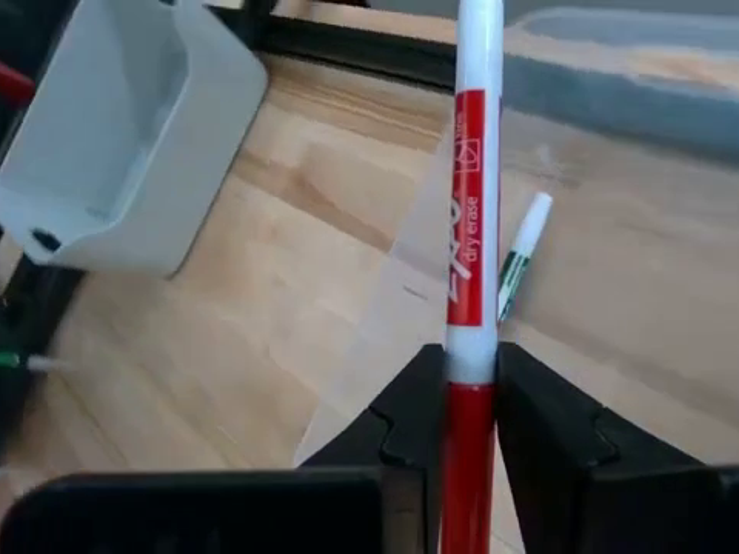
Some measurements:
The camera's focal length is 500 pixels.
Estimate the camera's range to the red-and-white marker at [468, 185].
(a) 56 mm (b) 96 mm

b

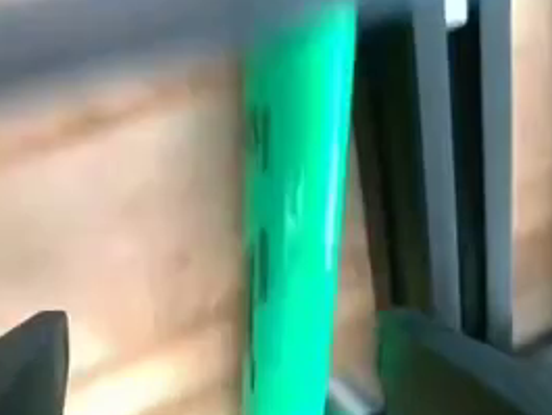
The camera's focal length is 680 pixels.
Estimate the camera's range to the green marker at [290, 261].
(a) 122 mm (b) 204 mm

a

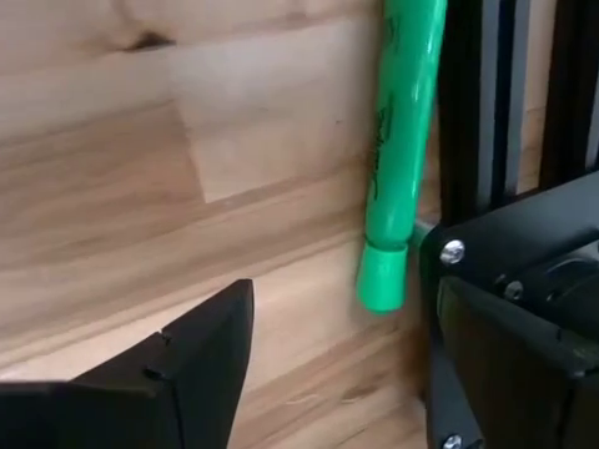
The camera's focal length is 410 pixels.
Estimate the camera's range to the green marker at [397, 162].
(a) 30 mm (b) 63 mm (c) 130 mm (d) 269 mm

c

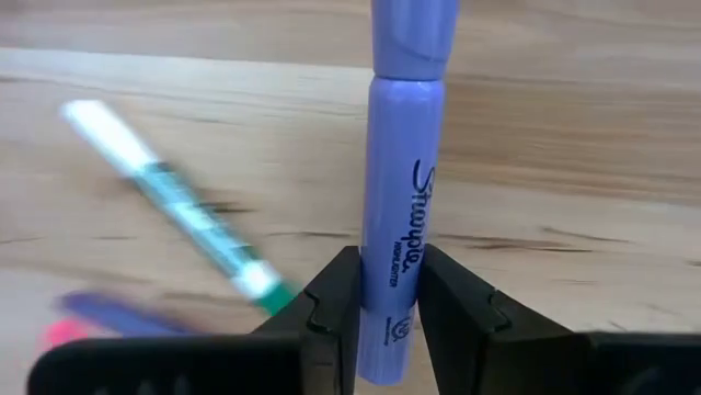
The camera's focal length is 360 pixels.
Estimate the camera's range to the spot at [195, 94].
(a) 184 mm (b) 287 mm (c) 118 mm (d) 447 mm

c

